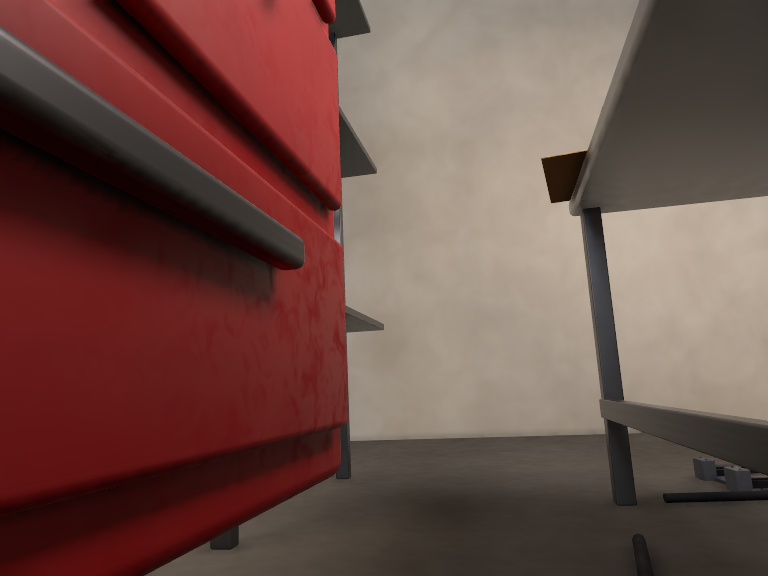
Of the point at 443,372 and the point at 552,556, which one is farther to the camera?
the point at 443,372

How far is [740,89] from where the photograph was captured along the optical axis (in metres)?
0.94

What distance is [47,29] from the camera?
0.23 meters

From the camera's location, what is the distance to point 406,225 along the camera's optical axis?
3741mm

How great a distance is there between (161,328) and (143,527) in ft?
0.36

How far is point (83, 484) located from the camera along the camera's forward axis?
9.24 inches

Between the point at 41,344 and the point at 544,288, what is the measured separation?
3.45 m

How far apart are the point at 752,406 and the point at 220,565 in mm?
3172

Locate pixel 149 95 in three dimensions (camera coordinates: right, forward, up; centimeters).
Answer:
(-13.0, 30.3, 10.7)

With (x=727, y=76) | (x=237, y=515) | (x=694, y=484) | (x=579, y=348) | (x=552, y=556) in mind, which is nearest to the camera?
(x=237, y=515)

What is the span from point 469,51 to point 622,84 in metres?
3.24

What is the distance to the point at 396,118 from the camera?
3.89 meters

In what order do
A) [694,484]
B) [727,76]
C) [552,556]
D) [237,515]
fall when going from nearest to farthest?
[237,515], [727,76], [552,556], [694,484]

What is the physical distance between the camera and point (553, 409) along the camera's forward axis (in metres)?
3.34

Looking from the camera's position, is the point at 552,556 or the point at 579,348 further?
the point at 579,348

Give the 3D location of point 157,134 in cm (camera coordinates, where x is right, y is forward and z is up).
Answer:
(-12.7, 30.7, 8.6)

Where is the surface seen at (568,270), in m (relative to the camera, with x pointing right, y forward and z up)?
(1.168, 3.458, 0.111)

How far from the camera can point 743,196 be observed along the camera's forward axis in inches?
59.44

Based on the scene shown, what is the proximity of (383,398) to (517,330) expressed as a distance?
0.97 m

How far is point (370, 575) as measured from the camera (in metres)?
0.96

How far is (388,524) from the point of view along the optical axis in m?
1.32

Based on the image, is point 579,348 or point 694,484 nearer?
point 694,484

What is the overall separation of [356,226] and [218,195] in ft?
11.57
